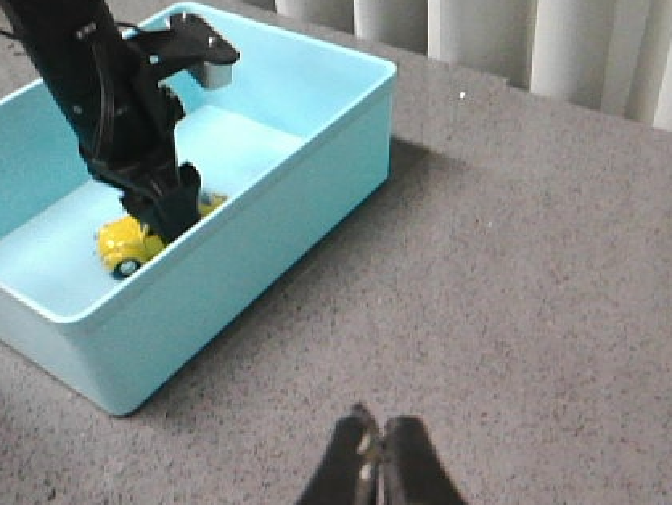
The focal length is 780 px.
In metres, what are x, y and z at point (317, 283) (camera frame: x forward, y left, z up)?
(0.578, 0.013, -0.023)

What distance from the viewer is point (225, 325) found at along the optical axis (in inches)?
21.78

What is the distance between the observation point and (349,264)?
590 mm

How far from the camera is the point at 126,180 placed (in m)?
0.53

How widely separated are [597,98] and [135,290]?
0.48 metres

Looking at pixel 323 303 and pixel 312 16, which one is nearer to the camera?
pixel 323 303

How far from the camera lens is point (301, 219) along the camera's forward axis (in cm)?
57.1

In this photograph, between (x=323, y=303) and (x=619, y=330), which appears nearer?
(x=619, y=330)

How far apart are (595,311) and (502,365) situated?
0.08 metres

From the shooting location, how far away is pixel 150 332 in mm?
483

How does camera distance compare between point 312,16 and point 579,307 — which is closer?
point 579,307

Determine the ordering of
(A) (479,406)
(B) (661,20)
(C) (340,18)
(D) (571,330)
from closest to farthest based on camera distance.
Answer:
1. (A) (479,406)
2. (D) (571,330)
3. (B) (661,20)
4. (C) (340,18)

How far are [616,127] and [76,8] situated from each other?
458 mm

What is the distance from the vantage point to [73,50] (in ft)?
1.54

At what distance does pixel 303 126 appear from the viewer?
698mm

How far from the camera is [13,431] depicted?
0.51 meters

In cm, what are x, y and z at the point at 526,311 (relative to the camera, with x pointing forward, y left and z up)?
(53.9, -13.2, -4.1)

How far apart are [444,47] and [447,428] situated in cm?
44.2

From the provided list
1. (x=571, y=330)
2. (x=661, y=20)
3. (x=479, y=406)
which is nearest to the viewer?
(x=479, y=406)

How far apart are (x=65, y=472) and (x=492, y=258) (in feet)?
1.05

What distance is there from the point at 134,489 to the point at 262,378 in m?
0.10

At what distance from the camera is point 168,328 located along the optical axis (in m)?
0.50

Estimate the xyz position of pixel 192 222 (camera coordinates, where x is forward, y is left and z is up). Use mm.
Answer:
(579, 104, 22)
